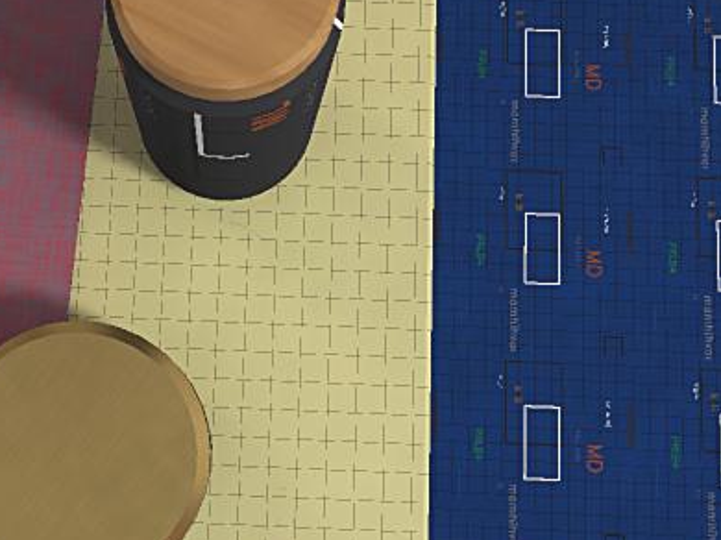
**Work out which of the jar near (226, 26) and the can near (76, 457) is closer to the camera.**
the jar

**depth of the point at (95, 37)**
43.4 cm

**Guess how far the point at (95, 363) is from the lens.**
38.6 cm

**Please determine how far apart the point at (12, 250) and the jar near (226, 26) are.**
16.6 cm

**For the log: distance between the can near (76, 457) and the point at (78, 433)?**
0.7 cm

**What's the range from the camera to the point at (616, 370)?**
121.0 cm

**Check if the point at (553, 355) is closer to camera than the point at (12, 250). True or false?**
false

